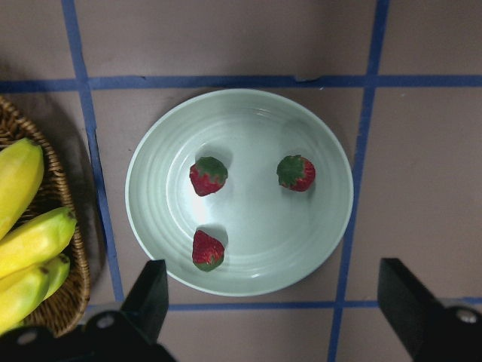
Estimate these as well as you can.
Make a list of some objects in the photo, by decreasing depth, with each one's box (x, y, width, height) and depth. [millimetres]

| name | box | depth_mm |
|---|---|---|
| brown wicker basket | [0, 96, 90, 241] | 348 |
| light green plate | [125, 89, 228, 207] | 344 |
| red strawberry | [192, 230, 32, 42] | 323 |
| yellow banana | [43, 253, 27, 46] | 303 |
| red strawberry | [276, 155, 40, 37] | 292 |
| red strawberry | [189, 156, 38, 40] | 290 |
| yellow banana | [0, 264, 49, 71] | 276 |
| yellow banana | [0, 207, 77, 71] | 273 |
| yellow banana | [0, 137, 44, 101] | 254 |

